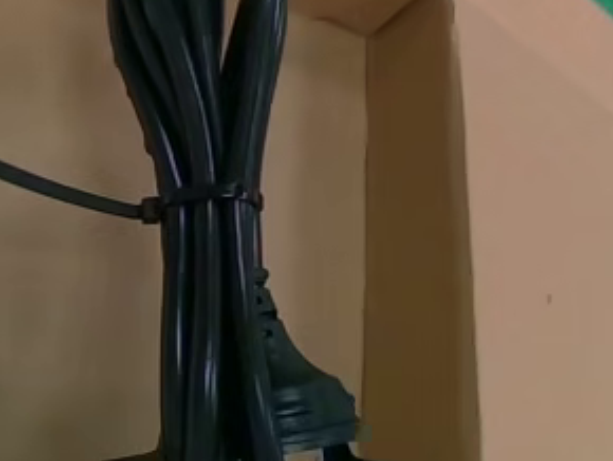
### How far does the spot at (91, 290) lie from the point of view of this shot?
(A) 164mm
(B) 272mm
(B)

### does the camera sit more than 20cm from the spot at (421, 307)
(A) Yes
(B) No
(A)

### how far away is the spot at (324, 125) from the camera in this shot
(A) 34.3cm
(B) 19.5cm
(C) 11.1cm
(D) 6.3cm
(A)

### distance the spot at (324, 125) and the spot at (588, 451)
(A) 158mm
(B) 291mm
(A)

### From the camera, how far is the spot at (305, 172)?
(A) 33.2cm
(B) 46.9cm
(A)

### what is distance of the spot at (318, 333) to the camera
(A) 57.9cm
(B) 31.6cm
(B)

